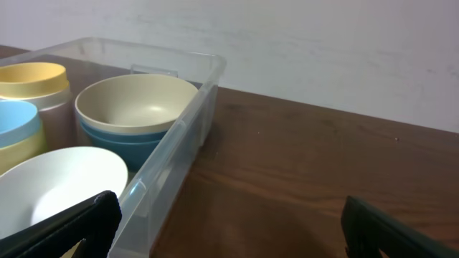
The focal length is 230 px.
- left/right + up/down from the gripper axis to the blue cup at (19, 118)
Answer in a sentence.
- To center the blue cup at (19, 118) on the tool axis, the gripper moves 231 mm to the left and 25 mm down.
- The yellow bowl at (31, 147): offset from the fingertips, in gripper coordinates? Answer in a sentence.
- In the end effector's own frame, reaching the yellow bowl at (31, 147) takes a move of 212 mm to the left, 51 mm down and 144 mm forward.
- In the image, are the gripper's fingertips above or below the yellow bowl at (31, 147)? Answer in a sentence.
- In the image, the gripper's fingertips are below the yellow bowl at (31, 147).
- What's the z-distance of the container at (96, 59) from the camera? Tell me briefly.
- Estimated at 428 mm.
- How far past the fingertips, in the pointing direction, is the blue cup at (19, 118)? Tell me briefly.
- The blue cup at (19, 118): 163 mm.
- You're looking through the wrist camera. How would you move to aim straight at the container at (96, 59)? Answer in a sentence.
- The move is 245 mm to the left and 9 mm up.
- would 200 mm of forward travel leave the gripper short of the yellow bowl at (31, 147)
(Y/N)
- N
